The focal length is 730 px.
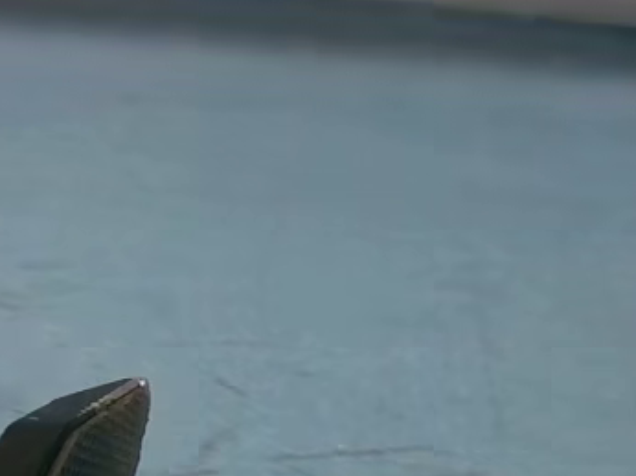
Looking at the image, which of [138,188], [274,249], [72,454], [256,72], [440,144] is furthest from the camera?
[256,72]

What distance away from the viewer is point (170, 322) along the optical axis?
0.739 feet

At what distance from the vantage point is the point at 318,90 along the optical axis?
0.39m

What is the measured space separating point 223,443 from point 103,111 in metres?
0.23

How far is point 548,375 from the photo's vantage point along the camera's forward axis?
0.699ft

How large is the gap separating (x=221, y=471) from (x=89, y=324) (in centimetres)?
7.4

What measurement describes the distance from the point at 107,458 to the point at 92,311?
0.497 ft

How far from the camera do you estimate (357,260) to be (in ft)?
0.85

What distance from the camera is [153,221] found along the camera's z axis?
0.906 ft

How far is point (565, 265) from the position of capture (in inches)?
10.29

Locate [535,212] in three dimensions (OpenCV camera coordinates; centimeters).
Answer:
(8.7, -1.0, 29.2)

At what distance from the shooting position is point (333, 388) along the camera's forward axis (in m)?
0.20

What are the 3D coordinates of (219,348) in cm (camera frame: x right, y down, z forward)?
(-3.0, 3.4, 21.6)

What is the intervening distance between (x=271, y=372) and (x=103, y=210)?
11.4 cm

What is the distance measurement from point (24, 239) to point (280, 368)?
11.7 cm

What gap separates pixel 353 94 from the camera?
38.5 centimetres

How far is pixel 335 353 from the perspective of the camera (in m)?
0.22

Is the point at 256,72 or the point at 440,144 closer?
the point at 440,144

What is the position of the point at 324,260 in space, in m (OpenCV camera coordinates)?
(0.002, 0.008, 0.258)

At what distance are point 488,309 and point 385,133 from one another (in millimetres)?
134

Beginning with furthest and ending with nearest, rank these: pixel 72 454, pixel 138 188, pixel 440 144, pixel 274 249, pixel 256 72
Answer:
1. pixel 256 72
2. pixel 440 144
3. pixel 138 188
4. pixel 274 249
5. pixel 72 454

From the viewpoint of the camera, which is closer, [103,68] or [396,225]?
[396,225]

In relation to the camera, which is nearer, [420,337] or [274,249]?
[420,337]
